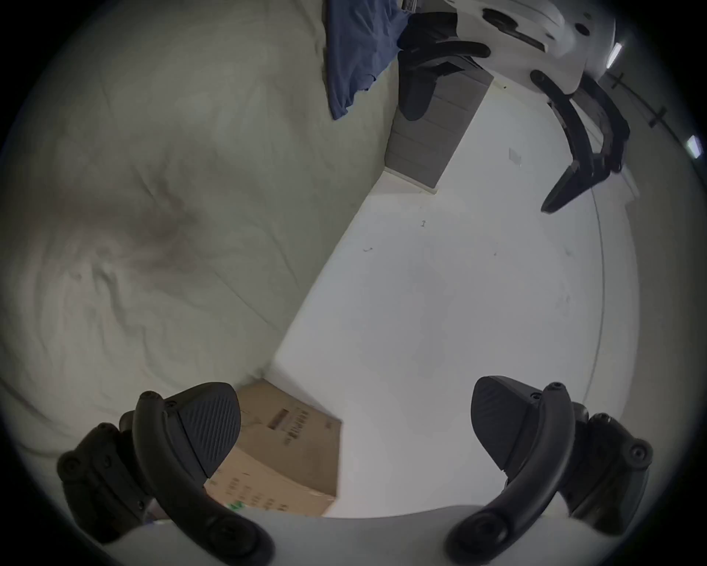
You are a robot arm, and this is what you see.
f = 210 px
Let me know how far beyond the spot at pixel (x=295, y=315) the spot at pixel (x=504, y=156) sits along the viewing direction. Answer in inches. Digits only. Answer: 17.8
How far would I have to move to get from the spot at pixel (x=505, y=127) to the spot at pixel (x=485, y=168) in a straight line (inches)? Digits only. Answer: 49.1
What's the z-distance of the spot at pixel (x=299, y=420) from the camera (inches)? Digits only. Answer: 30.8
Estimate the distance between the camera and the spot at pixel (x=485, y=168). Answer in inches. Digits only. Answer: 55.6
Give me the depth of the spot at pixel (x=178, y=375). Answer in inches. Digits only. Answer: 13.2
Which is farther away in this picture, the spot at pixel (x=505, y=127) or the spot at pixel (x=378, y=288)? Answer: spot at pixel (x=505, y=127)
